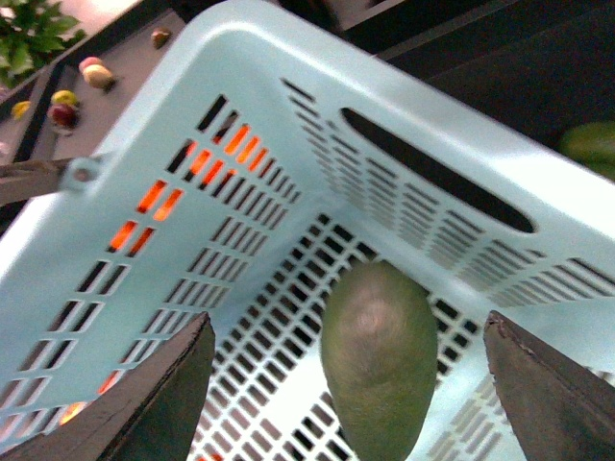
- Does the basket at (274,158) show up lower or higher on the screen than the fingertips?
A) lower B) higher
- B) higher
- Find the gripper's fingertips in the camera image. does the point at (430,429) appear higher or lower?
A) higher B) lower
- B) lower
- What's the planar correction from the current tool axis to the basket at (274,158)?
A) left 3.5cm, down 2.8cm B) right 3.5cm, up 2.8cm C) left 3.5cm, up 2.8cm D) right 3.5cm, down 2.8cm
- A) left 3.5cm, down 2.8cm
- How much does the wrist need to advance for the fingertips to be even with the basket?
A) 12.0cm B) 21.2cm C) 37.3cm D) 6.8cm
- B) 21.2cm
